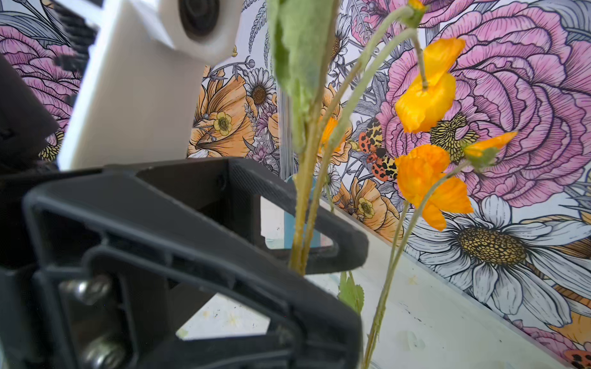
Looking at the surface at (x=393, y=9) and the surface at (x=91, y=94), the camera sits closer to the surface at (x=91, y=94).
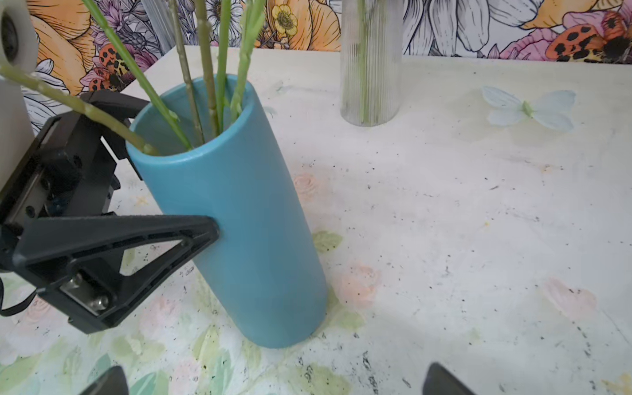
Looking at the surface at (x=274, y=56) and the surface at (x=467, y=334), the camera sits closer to the surface at (x=467, y=334).
